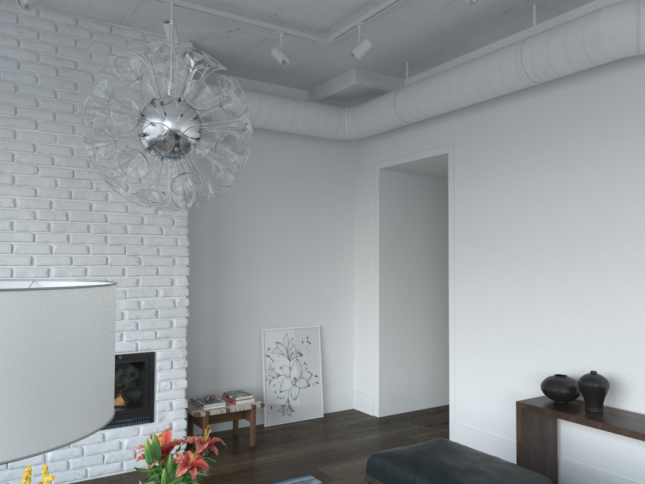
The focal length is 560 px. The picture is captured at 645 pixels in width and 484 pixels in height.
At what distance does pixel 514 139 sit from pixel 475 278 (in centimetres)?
112

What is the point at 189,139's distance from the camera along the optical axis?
1.74m

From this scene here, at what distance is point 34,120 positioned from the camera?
3744 millimetres

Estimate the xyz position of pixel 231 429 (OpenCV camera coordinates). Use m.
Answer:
(-0.82, 1.69, 5.04)

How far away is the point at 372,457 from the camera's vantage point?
3.11 metres

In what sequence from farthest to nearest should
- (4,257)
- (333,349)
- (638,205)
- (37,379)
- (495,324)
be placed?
(333,349)
(495,324)
(4,257)
(638,205)
(37,379)

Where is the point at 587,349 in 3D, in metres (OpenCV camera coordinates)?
(1.73, 0.70, 3.64)

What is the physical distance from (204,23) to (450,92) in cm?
187

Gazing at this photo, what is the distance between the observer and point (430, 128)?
4930 millimetres

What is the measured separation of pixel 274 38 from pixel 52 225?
83.6 inches

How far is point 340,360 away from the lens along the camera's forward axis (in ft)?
18.7

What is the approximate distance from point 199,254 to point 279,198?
97 cm

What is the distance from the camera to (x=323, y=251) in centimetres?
564

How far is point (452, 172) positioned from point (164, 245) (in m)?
2.41

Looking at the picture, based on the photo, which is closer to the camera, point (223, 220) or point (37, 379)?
point (37, 379)

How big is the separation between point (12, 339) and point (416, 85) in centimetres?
421

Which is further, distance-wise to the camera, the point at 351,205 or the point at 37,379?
the point at 351,205

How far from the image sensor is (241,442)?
4.67m

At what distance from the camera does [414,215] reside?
5.78 meters

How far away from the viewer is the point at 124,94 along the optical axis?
4048 mm

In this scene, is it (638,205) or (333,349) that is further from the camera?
(333,349)

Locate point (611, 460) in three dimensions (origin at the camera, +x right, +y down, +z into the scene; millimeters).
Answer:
(1806, 1362, 3486)

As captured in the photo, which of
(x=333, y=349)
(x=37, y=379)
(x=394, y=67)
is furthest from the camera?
(x=333, y=349)
